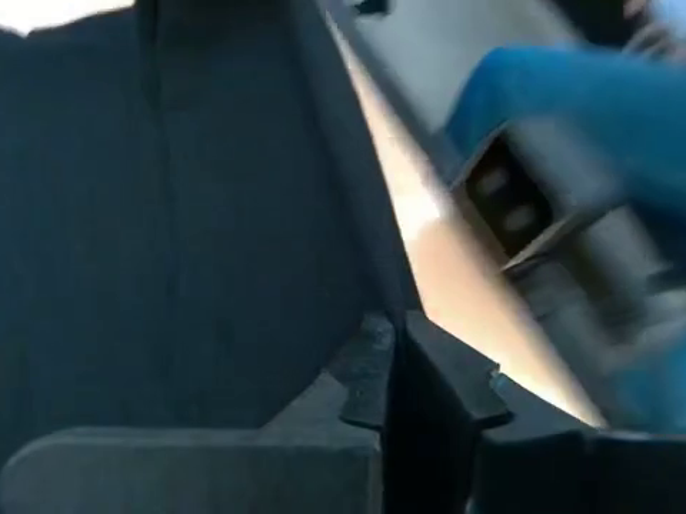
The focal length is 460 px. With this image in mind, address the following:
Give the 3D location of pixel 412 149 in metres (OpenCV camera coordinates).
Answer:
(0.035, -0.054, 0.233)

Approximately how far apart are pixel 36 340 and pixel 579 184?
0.19 meters

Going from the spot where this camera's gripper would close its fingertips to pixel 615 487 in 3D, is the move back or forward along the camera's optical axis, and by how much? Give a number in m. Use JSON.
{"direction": "back", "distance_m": 0.074}

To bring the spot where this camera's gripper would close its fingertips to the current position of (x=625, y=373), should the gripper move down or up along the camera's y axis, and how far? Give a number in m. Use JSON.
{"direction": "down", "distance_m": 0.026}

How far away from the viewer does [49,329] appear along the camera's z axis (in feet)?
0.50

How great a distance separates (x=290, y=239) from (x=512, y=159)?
87 millimetres

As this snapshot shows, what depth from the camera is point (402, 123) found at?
0.24 metres

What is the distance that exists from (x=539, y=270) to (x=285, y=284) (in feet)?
0.35

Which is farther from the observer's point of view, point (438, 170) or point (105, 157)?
point (438, 170)

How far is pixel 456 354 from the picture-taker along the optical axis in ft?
0.27

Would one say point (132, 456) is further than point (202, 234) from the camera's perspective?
No

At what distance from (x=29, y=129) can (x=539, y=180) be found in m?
0.20

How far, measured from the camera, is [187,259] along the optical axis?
166 mm

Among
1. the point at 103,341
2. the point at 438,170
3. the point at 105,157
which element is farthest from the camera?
the point at 438,170

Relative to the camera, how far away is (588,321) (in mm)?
187

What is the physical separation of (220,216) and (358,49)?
5.96 inches

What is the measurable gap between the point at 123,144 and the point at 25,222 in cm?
4.7

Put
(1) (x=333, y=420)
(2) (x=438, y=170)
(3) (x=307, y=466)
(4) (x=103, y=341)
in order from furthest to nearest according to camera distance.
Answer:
(2) (x=438, y=170) > (4) (x=103, y=341) > (1) (x=333, y=420) > (3) (x=307, y=466)

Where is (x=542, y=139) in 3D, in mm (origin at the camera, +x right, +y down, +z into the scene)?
(72, -43, 166)

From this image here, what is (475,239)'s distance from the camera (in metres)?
0.20

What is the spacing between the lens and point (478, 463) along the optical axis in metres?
0.06

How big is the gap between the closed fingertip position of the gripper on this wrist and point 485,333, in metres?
0.09

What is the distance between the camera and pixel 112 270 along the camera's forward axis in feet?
0.53

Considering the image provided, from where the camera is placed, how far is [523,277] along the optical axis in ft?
0.64

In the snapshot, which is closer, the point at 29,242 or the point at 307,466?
the point at 307,466

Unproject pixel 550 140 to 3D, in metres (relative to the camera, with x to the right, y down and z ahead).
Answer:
(0.075, -0.042, 0.166)

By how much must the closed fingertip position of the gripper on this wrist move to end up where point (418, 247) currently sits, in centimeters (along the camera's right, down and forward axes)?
(2.0, -2.4, 9.3)
